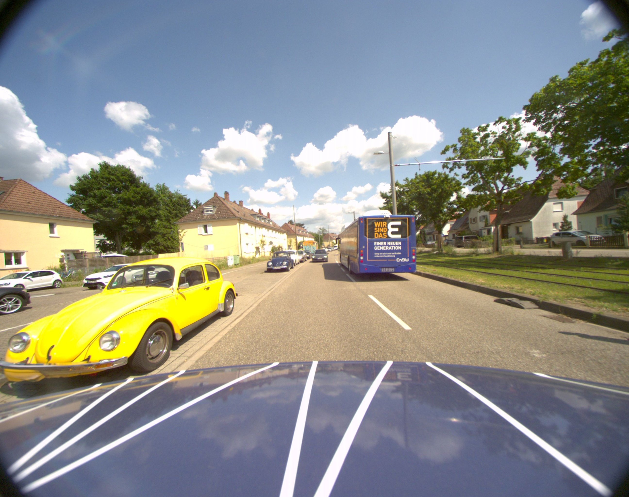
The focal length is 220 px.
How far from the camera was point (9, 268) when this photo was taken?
1881cm

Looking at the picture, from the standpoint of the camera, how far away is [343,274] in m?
13.9

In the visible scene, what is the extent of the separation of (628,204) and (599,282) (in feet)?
72.0

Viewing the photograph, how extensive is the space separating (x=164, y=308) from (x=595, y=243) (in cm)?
2972

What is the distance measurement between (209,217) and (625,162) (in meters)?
36.1

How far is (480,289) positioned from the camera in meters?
7.11

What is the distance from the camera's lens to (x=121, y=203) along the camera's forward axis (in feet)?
92.9

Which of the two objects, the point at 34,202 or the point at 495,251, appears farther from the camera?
the point at 34,202

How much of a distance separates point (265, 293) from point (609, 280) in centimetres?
1220

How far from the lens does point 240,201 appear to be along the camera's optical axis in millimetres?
40076

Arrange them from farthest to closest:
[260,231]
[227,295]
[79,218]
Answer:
1. [260,231]
2. [79,218]
3. [227,295]

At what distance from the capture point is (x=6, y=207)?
19.2 m

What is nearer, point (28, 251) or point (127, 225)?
point (28, 251)

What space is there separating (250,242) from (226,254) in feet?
25.7

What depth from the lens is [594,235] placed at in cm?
2053

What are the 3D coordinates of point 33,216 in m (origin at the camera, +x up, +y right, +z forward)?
(3.23, -26.12, 20.48)

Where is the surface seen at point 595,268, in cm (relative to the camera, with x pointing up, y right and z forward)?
(-80, 1305, 1029)

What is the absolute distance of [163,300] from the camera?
349 cm

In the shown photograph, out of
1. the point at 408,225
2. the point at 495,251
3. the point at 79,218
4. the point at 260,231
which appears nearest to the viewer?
the point at 408,225

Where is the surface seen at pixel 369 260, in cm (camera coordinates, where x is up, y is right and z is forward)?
(-37, 213, 874)

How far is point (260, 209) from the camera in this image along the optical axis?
50.2 meters

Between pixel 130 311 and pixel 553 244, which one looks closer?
pixel 130 311

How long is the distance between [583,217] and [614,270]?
2295 centimetres
